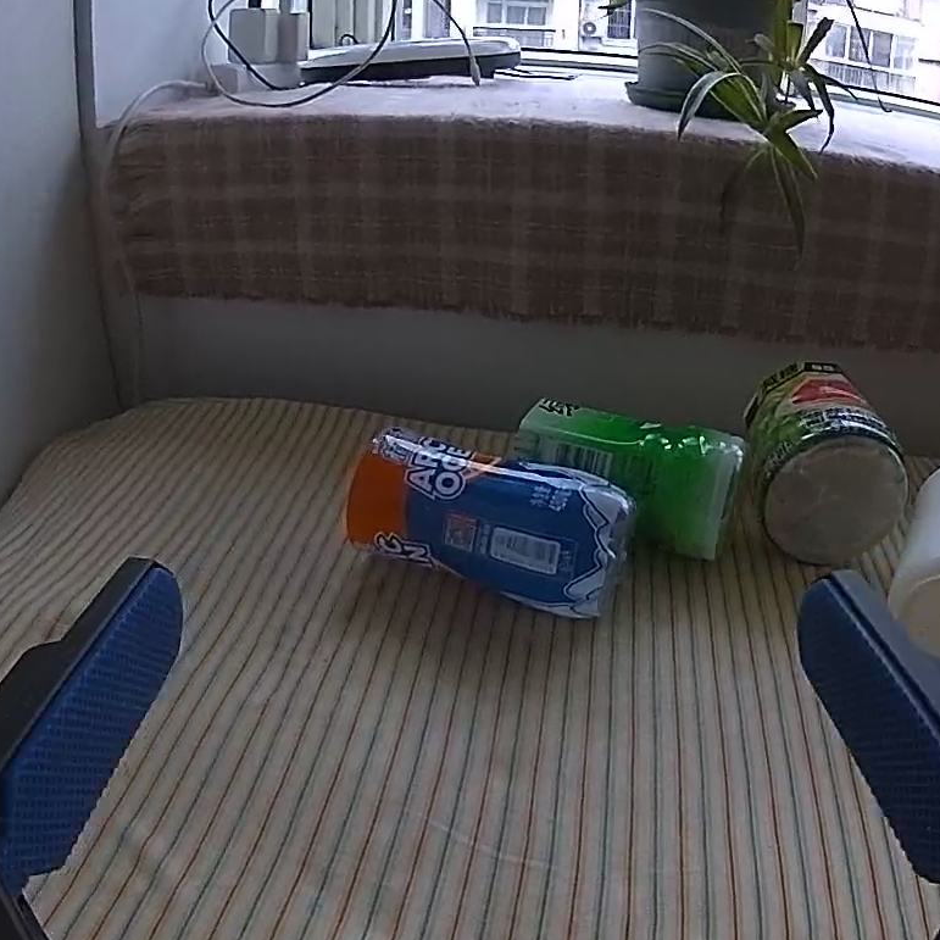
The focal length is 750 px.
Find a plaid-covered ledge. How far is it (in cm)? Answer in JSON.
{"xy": [511, 201], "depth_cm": 47.6}
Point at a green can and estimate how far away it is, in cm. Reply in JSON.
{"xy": [829, 465], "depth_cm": 34.2}
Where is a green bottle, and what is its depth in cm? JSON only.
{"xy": [679, 471], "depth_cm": 35.1}
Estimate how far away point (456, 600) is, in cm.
34.3
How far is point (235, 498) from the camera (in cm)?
40.4
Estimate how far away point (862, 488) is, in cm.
34.3
